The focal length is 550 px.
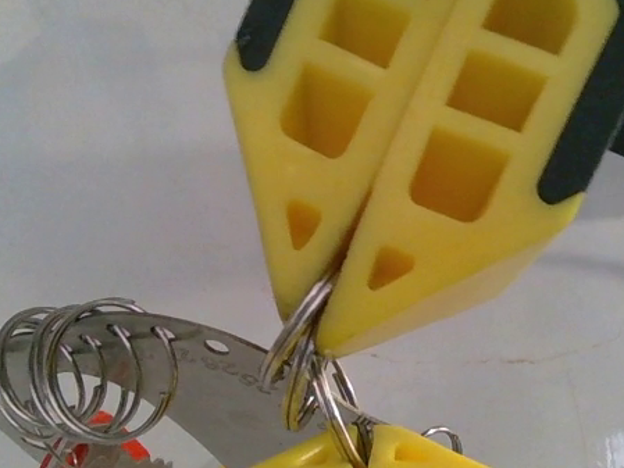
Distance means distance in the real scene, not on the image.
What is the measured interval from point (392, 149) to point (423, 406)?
222 millimetres

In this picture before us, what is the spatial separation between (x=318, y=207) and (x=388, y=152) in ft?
0.04

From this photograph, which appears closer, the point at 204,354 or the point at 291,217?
the point at 291,217

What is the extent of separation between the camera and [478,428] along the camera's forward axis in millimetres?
255

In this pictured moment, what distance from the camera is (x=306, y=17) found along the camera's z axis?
0.244ft

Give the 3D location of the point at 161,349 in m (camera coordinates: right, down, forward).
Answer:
(-0.033, 0.025, 0.122)

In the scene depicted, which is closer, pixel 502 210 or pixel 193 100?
pixel 502 210

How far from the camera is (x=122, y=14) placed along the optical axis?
0.54 meters

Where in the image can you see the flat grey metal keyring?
[218, 368]

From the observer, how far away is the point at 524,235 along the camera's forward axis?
6.7 centimetres

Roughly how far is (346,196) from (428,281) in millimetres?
15

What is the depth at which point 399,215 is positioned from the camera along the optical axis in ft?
0.23

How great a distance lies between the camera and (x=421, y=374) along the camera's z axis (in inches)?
10.89

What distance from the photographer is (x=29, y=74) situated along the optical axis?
48.2cm

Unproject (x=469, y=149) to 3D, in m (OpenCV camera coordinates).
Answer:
(0.020, -0.011, 0.069)

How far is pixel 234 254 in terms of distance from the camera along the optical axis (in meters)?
0.34

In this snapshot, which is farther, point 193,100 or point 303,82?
point 193,100
